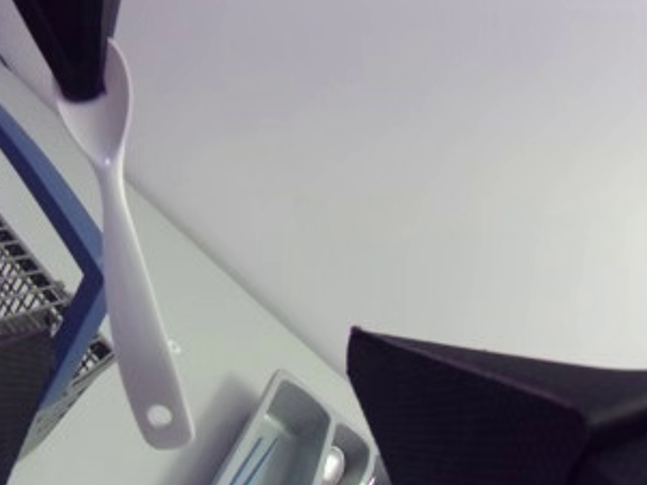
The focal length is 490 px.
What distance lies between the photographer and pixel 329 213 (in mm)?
759

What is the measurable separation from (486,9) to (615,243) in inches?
16.22

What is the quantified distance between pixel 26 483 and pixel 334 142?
614mm

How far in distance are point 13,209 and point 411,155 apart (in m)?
0.556

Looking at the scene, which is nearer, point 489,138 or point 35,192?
point 35,192

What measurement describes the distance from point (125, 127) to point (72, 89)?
0.071ft

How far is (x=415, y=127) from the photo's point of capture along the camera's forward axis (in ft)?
2.347

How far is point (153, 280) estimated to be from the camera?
23.96 inches

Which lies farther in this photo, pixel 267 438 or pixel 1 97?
pixel 1 97

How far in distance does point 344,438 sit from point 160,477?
242mm

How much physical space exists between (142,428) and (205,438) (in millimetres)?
357

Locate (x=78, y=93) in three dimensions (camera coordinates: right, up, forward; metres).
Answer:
(-0.073, 0.046, 0.130)

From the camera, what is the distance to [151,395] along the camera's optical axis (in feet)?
0.408

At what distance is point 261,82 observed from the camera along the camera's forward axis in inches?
29.13

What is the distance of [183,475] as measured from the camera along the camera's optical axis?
388 millimetres

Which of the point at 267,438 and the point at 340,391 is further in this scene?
the point at 340,391

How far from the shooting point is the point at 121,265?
124mm

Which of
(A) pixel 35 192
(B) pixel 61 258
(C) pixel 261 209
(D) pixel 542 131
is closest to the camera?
(A) pixel 35 192

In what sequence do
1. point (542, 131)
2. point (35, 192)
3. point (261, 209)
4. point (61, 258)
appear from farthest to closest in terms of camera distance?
point (261, 209) > point (542, 131) > point (61, 258) > point (35, 192)

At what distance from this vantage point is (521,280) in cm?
72.6

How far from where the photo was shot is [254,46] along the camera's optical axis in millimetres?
731

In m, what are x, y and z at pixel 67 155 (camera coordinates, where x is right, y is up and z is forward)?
(-0.412, 0.142, 0.710)

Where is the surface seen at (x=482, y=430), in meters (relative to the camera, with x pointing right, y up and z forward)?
(0.023, -0.026, 0.063)
